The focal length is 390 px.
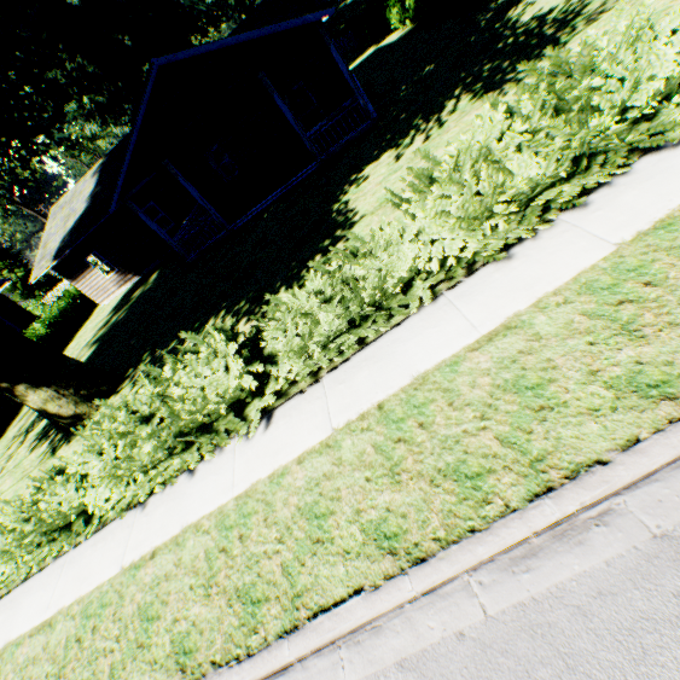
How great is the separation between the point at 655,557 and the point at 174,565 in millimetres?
5334

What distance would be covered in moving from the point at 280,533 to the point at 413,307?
3.40 m

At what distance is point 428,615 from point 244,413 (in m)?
4.07

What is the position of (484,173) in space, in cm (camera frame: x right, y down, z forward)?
(196, -225, 516)

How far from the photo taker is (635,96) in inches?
184

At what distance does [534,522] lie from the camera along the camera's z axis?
303cm

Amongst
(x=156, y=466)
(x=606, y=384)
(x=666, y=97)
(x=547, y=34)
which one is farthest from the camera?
(x=547, y=34)

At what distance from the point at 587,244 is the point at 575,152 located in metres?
1.27

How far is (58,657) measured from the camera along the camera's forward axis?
545 centimetres

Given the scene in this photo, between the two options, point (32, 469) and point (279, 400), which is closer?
point (279, 400)

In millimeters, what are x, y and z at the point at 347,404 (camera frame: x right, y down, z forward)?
(103, 874, 5262)

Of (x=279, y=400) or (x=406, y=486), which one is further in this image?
(x=279, y=400)

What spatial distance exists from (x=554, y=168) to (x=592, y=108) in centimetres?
100

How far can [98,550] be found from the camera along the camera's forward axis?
6.64m

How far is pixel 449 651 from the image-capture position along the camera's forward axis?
293 centimetres

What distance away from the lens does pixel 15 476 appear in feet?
41.4

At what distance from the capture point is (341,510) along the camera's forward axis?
13.8ft

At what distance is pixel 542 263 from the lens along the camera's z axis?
4763mm

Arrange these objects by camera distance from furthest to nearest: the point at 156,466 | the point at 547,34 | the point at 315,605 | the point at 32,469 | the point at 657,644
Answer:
the point at 32,469 → the point at 547,34 → the point at 156,466 → the point at 315,605 → the point at 657,644

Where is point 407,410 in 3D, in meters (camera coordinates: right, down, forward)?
(0.80, 0.83, 4.55)

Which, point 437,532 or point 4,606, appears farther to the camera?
point 4,606

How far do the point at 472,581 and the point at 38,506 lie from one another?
782cm

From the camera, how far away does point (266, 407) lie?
6.37 m
